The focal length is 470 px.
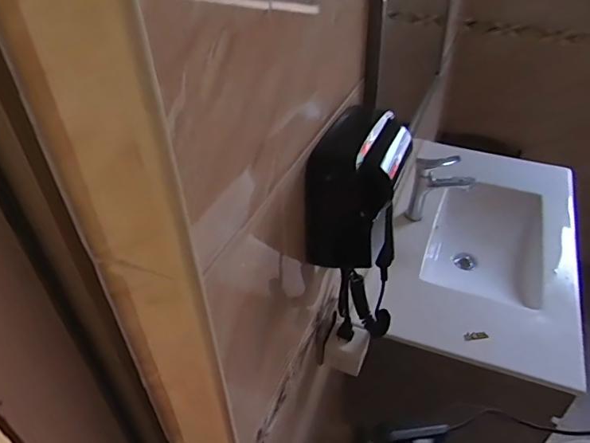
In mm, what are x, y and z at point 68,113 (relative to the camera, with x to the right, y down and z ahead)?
(-135, -65, 291)

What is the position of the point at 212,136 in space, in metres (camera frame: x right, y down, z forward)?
(-0.056, -0.059, 0.327)

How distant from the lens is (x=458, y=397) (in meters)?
0.933

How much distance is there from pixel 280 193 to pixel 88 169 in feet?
0.612

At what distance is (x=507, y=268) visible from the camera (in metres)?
1.200

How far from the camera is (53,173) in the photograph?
1.090 ft

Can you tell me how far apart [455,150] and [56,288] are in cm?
121.9

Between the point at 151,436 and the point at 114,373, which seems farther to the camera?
the point at 151,436

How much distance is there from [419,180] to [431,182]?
1.19 inches

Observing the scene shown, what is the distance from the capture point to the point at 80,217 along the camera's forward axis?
35.5 cm

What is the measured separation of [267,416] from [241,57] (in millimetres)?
450

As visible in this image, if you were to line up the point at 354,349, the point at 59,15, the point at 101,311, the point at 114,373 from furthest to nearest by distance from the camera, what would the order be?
1. the point at 354,349
2. the point at 114,373
3. the point at 101,311
4. the point at 59,15

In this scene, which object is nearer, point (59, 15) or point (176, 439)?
point (59, 15)

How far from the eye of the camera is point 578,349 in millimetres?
864

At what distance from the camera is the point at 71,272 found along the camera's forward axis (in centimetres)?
38.6

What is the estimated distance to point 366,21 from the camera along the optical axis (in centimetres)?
59.3

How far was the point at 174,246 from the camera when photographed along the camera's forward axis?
329 mm

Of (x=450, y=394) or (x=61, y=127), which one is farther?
(x=450, y=394)

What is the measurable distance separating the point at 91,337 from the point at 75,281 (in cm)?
7.0

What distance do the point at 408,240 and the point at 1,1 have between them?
3.323 ft

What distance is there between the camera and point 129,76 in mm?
252

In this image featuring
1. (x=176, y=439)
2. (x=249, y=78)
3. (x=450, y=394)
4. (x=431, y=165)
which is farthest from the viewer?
(x=431, y=165)

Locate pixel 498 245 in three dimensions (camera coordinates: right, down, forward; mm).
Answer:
(545, 65, 1206)
